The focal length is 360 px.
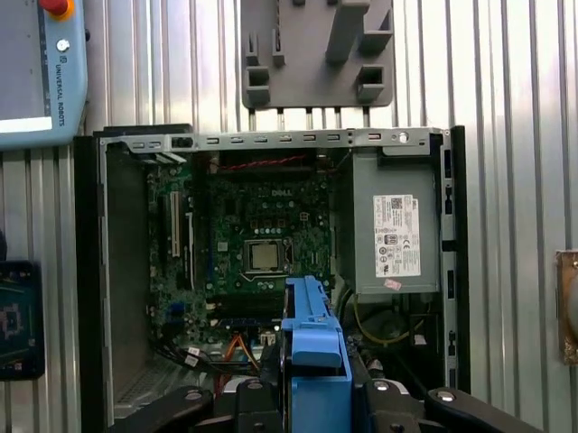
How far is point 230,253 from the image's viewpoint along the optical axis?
1.576 feet

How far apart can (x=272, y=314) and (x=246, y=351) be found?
0.058 m

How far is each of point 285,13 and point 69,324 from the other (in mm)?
525

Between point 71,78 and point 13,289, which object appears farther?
point 13,289

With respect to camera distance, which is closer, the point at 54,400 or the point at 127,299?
the point at 127,299

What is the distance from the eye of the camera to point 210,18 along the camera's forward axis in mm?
495

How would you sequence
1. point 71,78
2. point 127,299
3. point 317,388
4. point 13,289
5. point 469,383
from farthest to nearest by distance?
point 13,289 → point 71,78 → point 127,299 → point 469,383 → point 317,388

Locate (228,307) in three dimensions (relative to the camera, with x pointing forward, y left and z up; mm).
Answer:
(473, 79, -115)

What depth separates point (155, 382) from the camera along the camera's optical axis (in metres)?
0.408

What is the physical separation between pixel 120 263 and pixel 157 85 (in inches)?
10.46

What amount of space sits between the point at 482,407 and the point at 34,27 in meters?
0.613

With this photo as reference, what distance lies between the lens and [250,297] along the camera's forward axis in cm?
47.8

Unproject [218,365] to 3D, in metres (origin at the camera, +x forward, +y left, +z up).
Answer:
(0.427, 0.085, -0.175)

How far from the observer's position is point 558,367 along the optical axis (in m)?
0.496

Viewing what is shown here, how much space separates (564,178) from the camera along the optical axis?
0.494 m

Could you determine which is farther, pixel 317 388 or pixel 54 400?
pixel 54 400

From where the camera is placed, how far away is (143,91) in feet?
1.624

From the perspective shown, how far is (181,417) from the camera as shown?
9.5 centimetres

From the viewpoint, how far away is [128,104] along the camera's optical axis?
1.624 ft

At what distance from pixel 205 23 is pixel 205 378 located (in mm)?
470

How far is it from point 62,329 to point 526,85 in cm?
73.5

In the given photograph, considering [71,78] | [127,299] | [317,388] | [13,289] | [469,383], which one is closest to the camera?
[317,388]

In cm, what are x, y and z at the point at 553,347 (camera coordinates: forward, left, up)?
(49.6, -37.1, -17.9)
